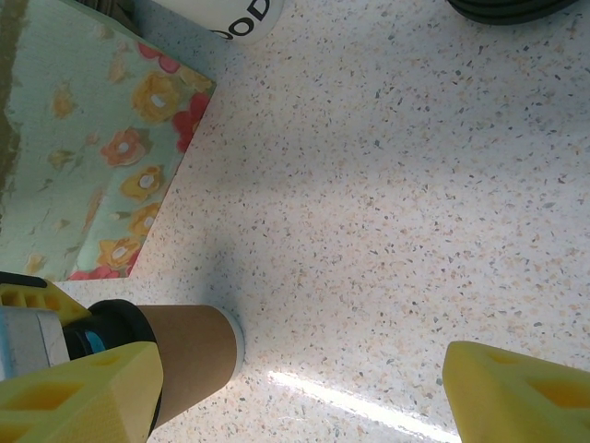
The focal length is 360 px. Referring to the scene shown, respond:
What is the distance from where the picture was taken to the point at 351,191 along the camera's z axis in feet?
0.771

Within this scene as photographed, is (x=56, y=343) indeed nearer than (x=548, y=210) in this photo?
Yes

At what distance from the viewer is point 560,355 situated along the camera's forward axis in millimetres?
170

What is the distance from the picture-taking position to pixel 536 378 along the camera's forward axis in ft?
0.227

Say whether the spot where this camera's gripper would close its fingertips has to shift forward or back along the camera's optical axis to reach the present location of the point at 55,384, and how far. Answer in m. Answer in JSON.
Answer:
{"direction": "back", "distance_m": 0.023}

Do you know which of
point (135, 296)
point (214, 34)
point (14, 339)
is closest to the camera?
point (14, 339)

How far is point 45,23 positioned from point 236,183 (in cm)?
15.2

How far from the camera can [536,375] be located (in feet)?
0.231

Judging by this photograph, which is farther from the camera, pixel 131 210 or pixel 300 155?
pixel 131 210

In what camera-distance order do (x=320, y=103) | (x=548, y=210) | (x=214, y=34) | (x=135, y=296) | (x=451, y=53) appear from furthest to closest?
(x=135, y=296), (x=214, y=34), (x=320, y=103), (x=451, y=53), (x=548, y=210)

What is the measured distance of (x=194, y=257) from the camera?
0.310 meters

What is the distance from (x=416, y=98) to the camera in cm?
21.6

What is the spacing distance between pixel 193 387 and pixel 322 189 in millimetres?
152

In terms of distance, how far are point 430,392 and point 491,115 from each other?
6.13 inches

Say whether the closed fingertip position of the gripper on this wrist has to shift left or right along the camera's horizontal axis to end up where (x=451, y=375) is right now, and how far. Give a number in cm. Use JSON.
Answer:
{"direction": "right", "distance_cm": 3.7}

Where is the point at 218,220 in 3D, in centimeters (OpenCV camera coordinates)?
(-6.5, -0.4, 29.8)

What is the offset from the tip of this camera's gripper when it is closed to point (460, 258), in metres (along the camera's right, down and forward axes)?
(0.089, -0.016, 0.104)

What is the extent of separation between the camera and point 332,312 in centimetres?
23.7

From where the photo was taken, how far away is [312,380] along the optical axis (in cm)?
24.2

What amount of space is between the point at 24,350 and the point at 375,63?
0.231 meters

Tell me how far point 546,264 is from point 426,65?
0.423 feet

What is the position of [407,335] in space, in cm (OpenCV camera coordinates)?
(6.5, 6.4, 21.0)

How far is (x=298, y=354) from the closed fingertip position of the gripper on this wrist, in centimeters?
16.5

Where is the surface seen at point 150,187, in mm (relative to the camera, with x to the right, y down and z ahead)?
(-129, -33, 320)

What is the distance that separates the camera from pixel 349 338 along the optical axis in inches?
9.01

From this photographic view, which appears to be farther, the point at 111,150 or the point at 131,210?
the point at 131,210

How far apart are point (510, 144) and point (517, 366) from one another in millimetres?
150
